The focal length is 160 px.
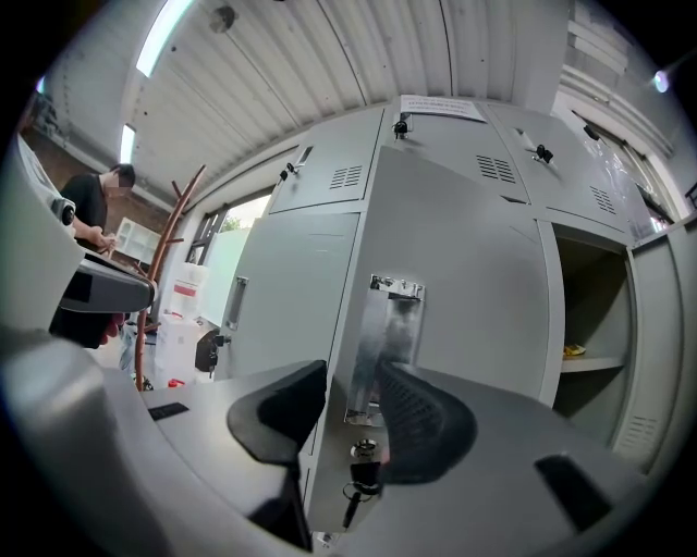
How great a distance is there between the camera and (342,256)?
260 millimetres

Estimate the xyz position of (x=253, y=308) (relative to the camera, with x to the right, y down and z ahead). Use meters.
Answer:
(-0.190, 0.056, 0.289)

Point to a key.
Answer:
(358, 482)

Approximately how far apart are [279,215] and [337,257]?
0.722 ft

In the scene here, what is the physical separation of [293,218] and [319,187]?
95 millimetres

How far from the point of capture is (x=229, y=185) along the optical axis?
203.5cm

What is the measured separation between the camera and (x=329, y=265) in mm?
263

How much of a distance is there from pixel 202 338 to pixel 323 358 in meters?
2.047

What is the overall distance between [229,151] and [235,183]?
0.483m

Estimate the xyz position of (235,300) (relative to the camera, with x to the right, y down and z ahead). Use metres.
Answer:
(-0.245, 0.045, 0.307)

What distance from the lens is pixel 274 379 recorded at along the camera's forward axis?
70 mm

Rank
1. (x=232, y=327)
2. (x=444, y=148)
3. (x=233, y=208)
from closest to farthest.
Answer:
(x=444, y=148) → (x=232, y=327) → (x=233, y=208)

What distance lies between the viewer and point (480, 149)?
0.220m

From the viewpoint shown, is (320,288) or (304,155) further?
(304,155)

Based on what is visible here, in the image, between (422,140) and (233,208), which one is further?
(233,208)

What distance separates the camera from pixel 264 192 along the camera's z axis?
2103 millimetres

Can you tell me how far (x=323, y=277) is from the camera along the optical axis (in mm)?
259

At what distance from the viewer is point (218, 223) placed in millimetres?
2487
